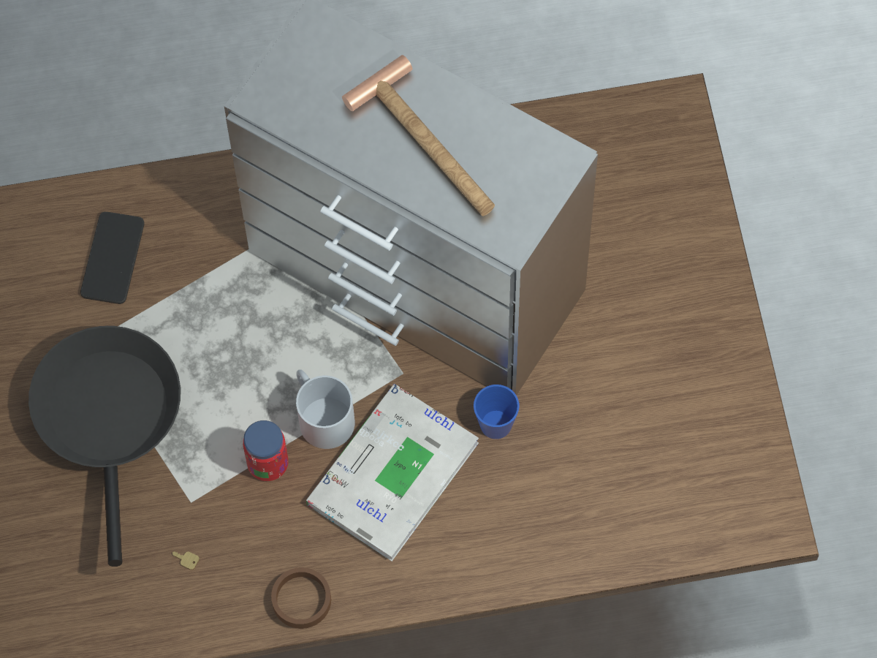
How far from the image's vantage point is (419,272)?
4163 millimetres

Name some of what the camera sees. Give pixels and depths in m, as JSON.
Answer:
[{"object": "mug", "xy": [324, 410], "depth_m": 4.407}, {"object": "hammer", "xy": [416, 128], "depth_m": 4.035}]

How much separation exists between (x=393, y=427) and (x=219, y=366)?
302 mm

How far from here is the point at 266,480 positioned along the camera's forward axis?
4.36 meters

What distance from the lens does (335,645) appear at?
497.8 cm

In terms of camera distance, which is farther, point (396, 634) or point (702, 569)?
point (396, 634)

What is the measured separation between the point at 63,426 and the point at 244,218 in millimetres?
437

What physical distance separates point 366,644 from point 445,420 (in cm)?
74.6

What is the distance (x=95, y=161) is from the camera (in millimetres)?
5363

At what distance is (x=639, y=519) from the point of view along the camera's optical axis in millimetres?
4334

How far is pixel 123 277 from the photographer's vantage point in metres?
4.50

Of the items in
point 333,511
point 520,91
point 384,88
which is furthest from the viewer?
point 520,91

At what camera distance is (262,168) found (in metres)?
4.17

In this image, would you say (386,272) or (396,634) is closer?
(386,272)

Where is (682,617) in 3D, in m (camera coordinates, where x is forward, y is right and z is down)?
(4.991, 0.437, 0.517)

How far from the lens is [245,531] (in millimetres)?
4333

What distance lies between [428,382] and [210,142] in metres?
1.13

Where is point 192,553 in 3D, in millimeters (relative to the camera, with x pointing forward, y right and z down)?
(4320, -382, 348)
